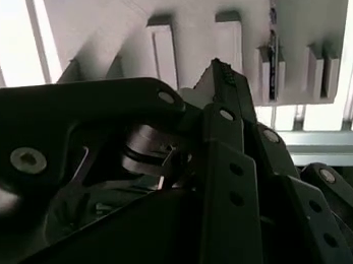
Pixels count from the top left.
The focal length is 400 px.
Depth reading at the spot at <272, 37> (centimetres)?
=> about 27.2cm
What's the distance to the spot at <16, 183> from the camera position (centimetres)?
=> about 7.0cm
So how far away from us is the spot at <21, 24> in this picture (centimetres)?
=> about 29.4cm
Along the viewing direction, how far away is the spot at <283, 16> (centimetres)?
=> about 27.0cm
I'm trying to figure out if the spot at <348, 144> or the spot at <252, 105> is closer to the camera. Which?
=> the spot at <252, 105>
